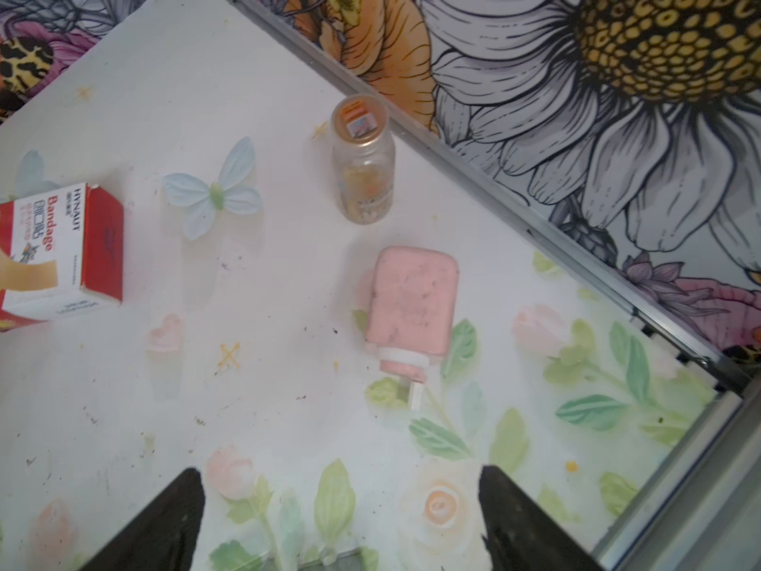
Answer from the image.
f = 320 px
- From the tips of the fingers, how far forward along the approach axis is the pink sharpener @ <416, 274>? A rough figure will do.
- 5 inches
- Which horizontal and vertical shift centers the end effector on the pink sharpener @ <416, 274>? A rough figure will do.
- 2 inches right, 0 inches up
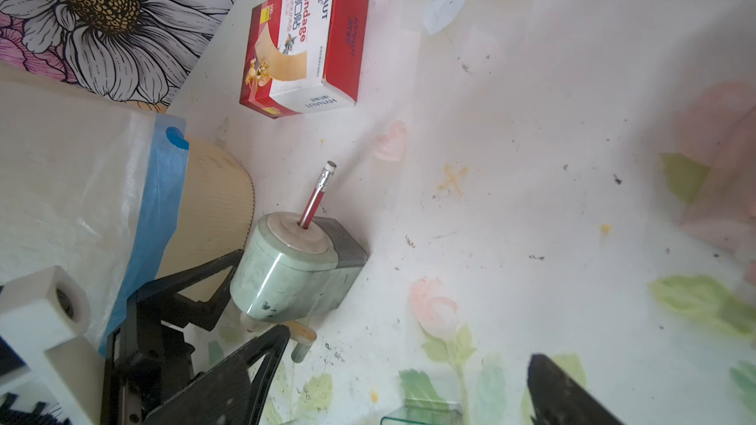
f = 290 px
- From the tips of the fingers, how far forward along the approach axis is the bandage box @ <304, 54>? A rough figure will do.
- 9 inches
- Which horizontal and vertical shift centers the end effector on the bandage box @ <304, 54>? A rough figure will do.
- 3 inches left, 3 inches up
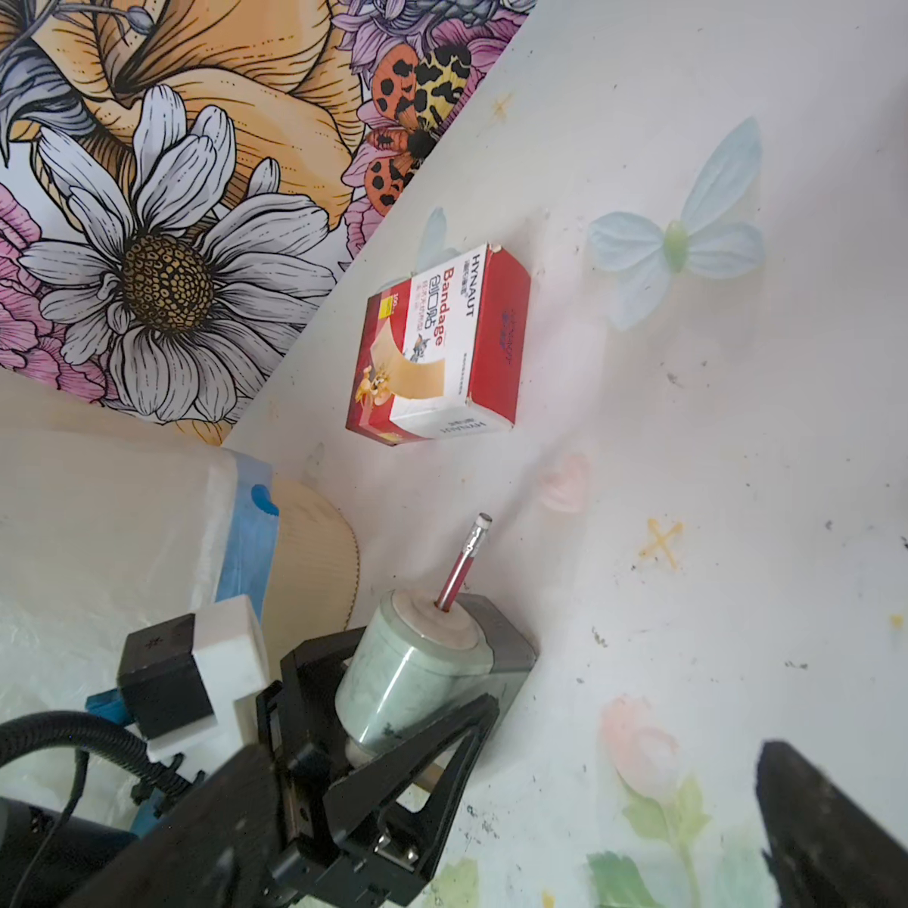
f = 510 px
- From the tips of the fingers, how far forward along the approach axis is the bandage box @ <437, 370>? A rough figure will do.
- 10 inches
